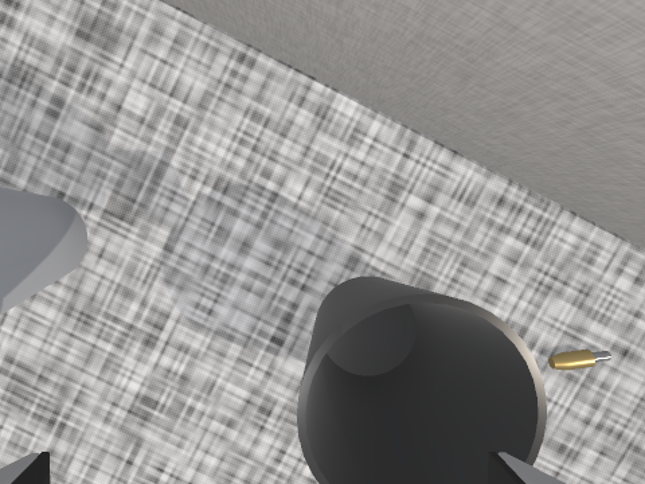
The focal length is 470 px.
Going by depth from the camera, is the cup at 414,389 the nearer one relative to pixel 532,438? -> No
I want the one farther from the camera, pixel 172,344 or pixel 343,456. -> Pixel 172,344
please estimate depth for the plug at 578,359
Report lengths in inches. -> 10.8 inches
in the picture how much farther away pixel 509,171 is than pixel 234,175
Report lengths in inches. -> 16.3 inches
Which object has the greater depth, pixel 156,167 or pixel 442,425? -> Pixel 156,167
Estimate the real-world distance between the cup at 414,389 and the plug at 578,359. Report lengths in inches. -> 3.9 inches
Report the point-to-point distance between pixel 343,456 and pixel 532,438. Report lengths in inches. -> 2.7 inches
